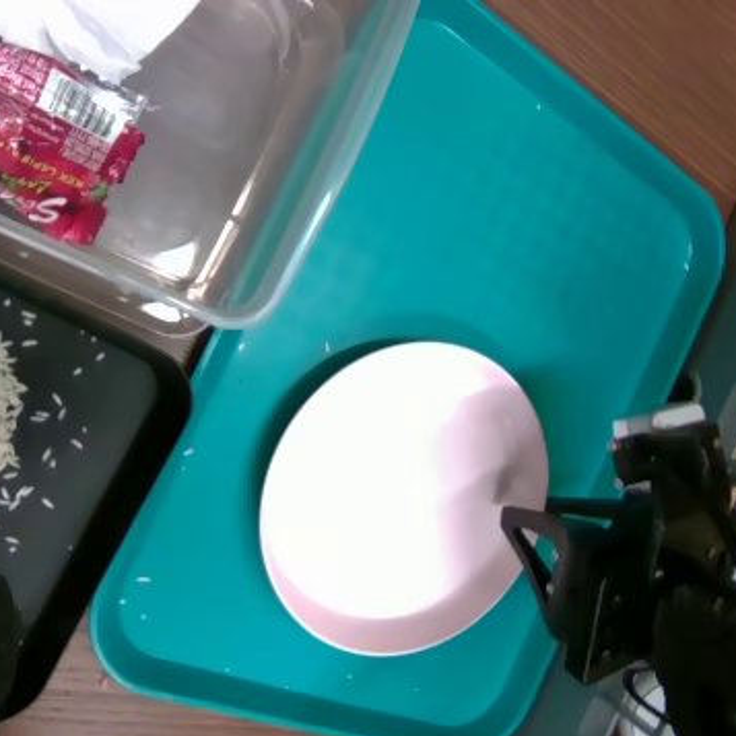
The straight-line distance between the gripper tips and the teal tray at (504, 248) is 13.6 inches.
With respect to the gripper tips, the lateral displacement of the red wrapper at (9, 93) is 5.2 inches to the left.
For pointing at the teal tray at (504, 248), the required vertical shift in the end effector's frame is down.
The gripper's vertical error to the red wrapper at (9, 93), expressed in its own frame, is 2.2 inches up.
